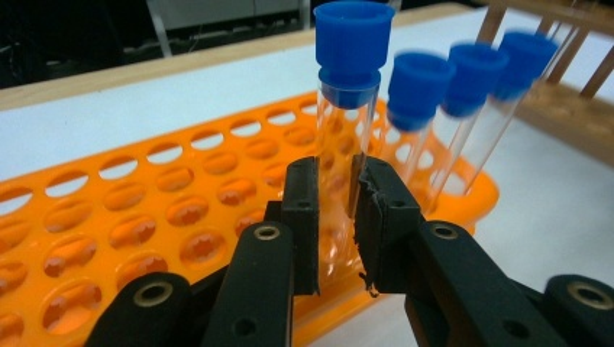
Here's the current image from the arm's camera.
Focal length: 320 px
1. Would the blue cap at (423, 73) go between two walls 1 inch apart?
Yep.
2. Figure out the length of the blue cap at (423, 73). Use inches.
Roughly 0.8 inches.
